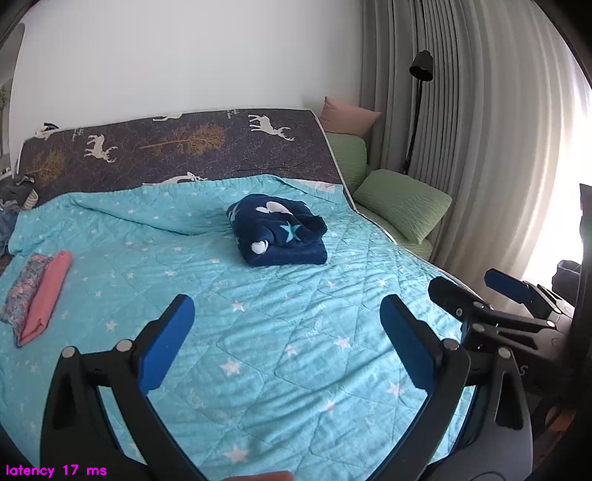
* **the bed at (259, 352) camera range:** 13.4 in
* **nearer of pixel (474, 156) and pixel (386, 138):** pixel (474, 156)
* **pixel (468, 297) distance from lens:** 6.6 in
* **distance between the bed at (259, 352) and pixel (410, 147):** 56.0 in
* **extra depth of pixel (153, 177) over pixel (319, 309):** 18.3 in
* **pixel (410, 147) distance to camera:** 48.0 in
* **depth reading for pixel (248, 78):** 44.8 in
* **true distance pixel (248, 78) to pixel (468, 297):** 57.5 in
